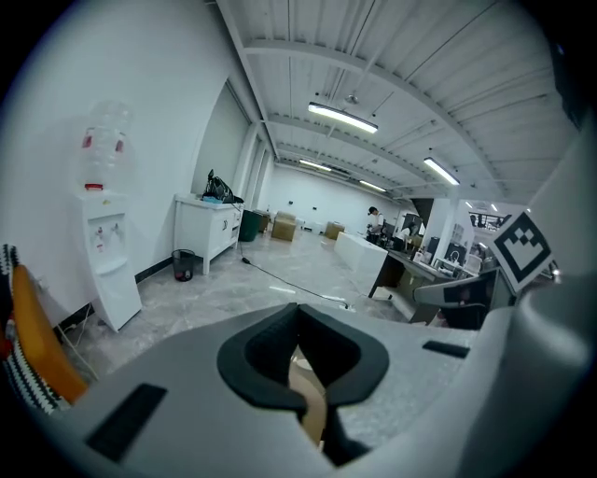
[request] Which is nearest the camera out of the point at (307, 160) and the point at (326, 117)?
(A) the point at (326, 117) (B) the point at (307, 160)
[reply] (A) the point at (326, 117)
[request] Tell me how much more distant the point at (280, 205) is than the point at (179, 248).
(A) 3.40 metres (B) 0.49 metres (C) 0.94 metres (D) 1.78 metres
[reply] (A) 3.40 metres
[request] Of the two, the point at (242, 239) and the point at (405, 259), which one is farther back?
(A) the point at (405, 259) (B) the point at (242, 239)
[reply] (B) the point at (242, 239)
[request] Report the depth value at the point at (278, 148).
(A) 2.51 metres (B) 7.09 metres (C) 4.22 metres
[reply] (C) 4.22 metres
